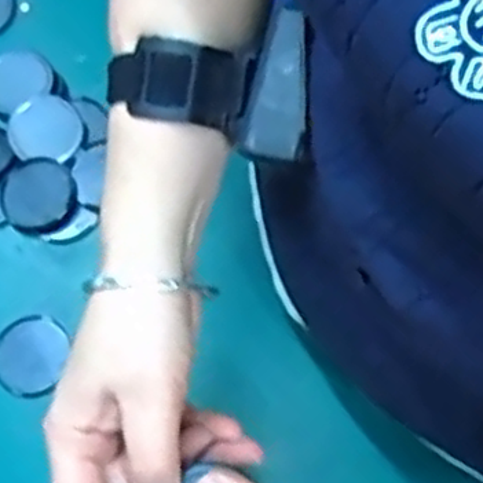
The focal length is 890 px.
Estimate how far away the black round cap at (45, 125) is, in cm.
60.8
